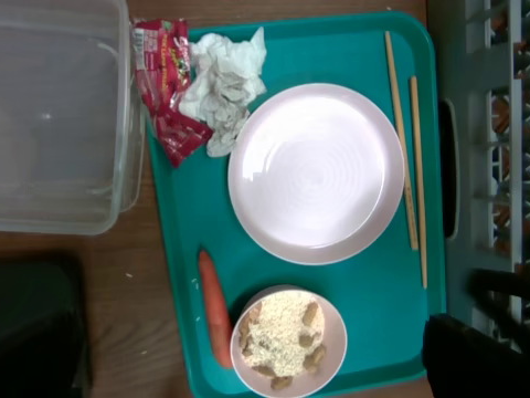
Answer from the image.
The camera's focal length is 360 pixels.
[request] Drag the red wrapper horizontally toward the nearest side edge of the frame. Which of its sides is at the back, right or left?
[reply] Right
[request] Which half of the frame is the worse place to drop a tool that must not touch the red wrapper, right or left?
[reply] Left
